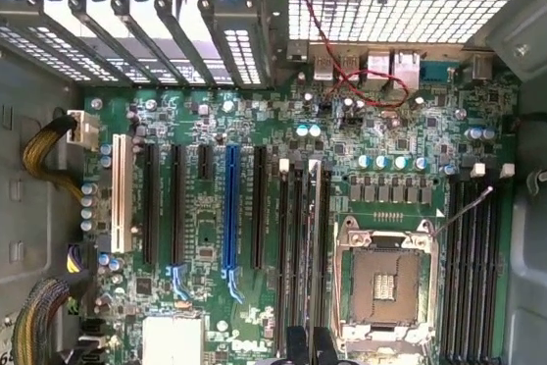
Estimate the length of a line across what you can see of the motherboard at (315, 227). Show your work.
Physical size ≈ 31.5 cm
Edge pixels: (82, 222), (509, 232)
Size in pixels = sqrt((509 - 82)^2 + (232 - 222)^2) = 427 px
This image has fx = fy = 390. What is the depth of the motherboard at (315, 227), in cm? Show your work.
Distance from the camera = focal length * physical size / size in pixels = 390 * 31.5 / 427 = 28.8 cm
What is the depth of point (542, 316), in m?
0.247
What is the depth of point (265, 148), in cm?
27.9
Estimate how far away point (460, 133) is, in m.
0.281
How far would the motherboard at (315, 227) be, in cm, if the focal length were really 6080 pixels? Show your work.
Distance from the camera = focal length * physical size / size in pixels = 6080 * 31.5 / 427 = 448.5 cm
